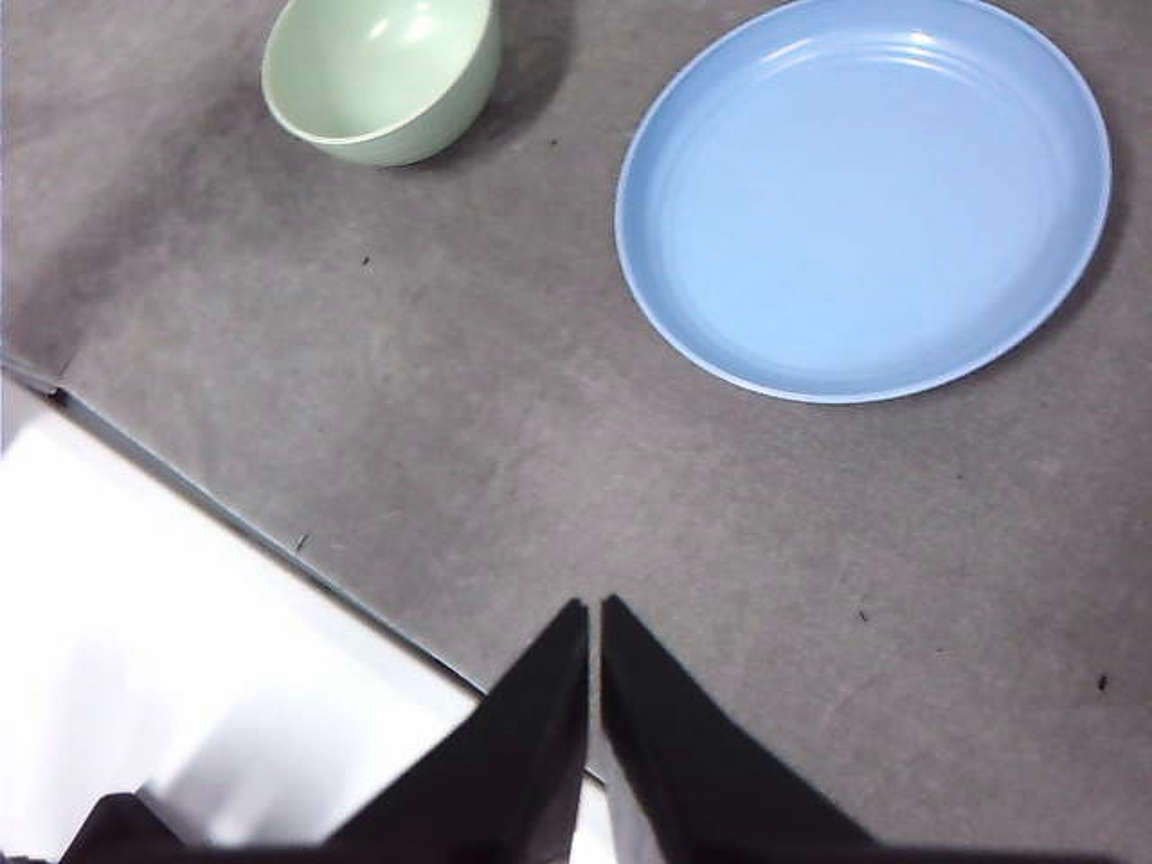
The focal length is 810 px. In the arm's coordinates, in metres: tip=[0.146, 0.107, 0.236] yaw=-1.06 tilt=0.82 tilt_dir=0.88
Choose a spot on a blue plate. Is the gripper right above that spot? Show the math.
Blue plate: pixel (861, 197)
Going straight down, the gripper lands at: (792, 706)
Gap right in the image ~ 0.049 m
Gap up in the image ~ 0.216 m
Image right, in the arm's axes = (cos(yaw), sin(yaw)) = (cos(-1.06), sin(-1.06)) = (0.489, -0.872)
Image up, in the arm's axes = (-sin(yaw), cos(yaw)) = (0.872, 0.489)
Move = gap right * image right + gap up * image up = 0.049 * (0.489, -0.872) + 0.216 * (0.872, 0.489) = (0.212, 0.063) m
Target = tip + move = (0.146, 0.107) + (0.212, 0.063) = (0.358, 0.170) m
Distance to move = sqrt(0.212**2 + 0.063**2) = 0.221 m
Lined up (within 0.02 m)? 0.221 >= 0.02, so no
